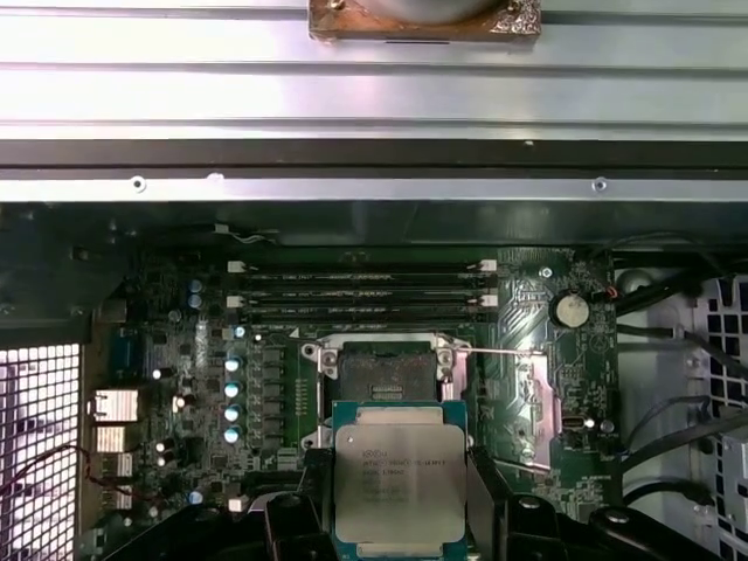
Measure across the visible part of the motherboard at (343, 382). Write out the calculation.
Real size: about 30.2 cm
Opposite edges: (111, 384), (617, 380)
Size in pixels = sqrt((617 - 111)^2 + (384 - 380)^2) = 506 px
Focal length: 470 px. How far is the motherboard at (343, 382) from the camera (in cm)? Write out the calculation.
Depth = focal length * real size / size in pixels = 470 * 30.2 / 506 = 28.1 cm
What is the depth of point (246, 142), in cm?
13.7
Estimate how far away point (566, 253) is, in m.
0.290
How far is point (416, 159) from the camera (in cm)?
13.7
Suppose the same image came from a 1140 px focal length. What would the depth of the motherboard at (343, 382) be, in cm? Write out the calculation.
Depth = focal length * real size / size in pixels = 1140 * 30.2 / 506 = 68.0 cm
